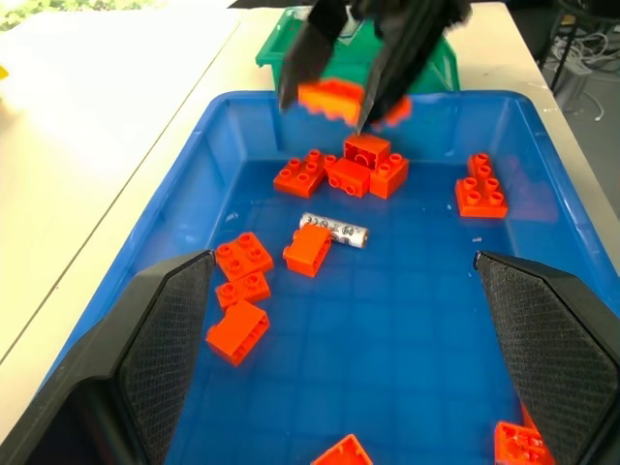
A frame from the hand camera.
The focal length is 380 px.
Any battery in view? Write 1 for yes and 0 for no. 1
